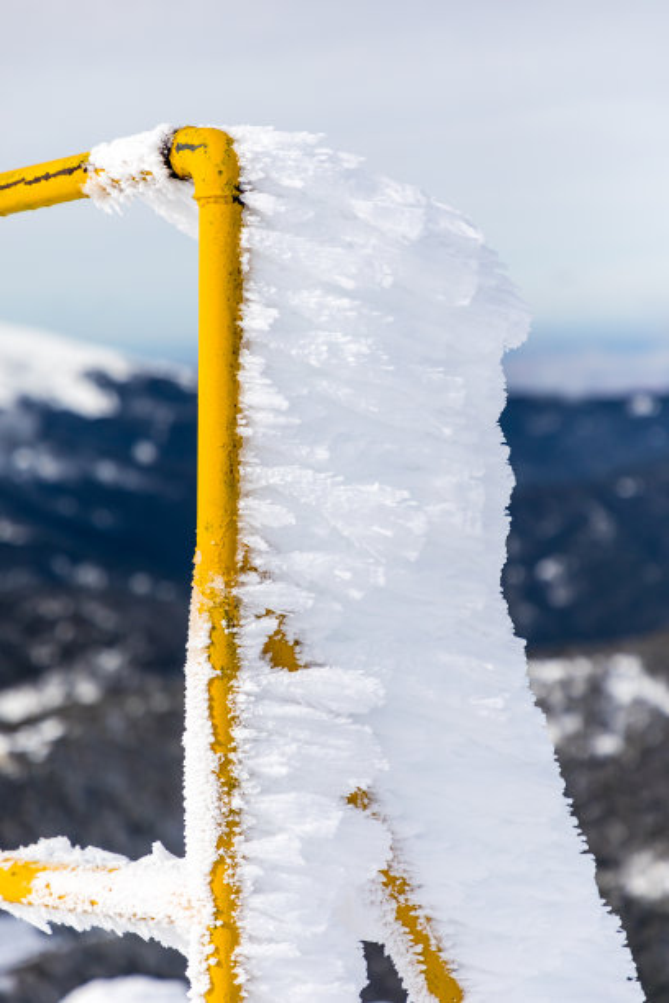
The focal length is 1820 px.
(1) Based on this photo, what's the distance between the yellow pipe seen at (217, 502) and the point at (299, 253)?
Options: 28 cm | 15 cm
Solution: 28 cm
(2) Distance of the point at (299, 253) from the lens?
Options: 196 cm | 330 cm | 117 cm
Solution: 196 cm
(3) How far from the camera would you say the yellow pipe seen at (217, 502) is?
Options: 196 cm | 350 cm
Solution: 196 cm
